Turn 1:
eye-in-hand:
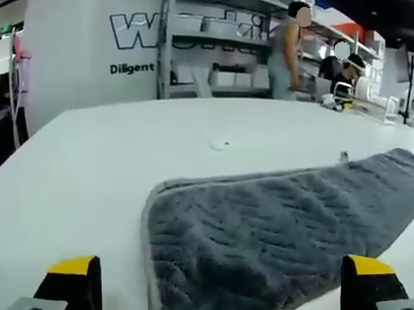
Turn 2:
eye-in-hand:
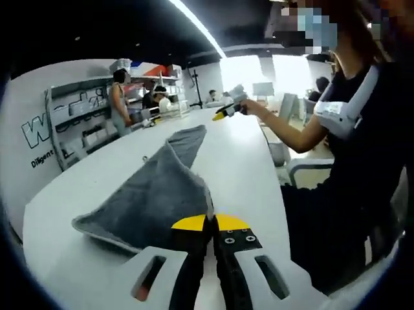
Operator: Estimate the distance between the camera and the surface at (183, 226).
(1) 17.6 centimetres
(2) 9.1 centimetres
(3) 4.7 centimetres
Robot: 2
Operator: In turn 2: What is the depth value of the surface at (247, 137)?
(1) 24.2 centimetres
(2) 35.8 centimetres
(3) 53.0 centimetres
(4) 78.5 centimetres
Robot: 3
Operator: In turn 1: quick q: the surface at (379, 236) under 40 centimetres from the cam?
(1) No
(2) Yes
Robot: 2
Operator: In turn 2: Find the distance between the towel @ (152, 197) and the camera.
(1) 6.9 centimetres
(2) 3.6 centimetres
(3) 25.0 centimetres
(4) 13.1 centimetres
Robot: 3
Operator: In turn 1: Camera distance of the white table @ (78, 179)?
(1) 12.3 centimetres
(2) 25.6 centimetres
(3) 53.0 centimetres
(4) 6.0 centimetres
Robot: 2
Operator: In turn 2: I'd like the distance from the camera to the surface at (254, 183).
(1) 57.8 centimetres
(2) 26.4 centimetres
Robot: 2
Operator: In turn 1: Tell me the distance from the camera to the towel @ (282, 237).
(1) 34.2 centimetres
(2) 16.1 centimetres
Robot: 2
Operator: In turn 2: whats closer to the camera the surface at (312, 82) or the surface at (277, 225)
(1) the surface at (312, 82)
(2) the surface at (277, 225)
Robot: 2
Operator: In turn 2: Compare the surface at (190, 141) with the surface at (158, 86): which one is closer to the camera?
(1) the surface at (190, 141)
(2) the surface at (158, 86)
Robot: 1
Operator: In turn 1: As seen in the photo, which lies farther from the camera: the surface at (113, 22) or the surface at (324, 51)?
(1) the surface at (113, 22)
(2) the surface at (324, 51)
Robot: 2
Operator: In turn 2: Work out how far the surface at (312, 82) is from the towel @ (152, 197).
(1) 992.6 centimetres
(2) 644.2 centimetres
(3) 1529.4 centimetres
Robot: 2
